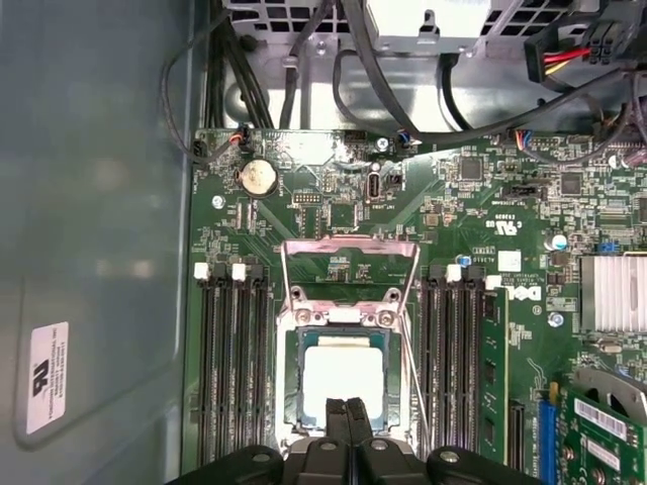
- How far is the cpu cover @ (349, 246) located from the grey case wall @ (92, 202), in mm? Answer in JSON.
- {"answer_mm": 132}
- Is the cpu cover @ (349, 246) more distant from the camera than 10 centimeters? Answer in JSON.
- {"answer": true}
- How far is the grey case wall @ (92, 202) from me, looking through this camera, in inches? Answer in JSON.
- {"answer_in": 6}
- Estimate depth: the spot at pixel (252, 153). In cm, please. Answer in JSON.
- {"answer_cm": 23}
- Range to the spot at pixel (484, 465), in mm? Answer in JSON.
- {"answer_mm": 100}
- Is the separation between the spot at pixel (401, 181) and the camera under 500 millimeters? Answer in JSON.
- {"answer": true}
